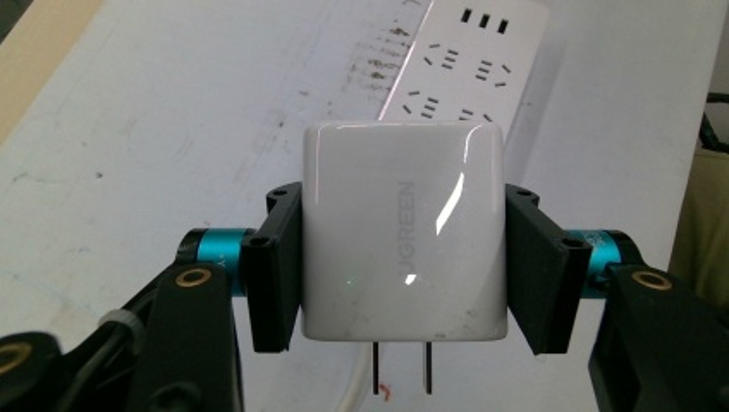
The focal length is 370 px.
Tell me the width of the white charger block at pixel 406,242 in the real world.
4.9 centimetres.

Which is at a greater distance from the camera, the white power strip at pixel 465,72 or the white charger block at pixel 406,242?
The white power strip.

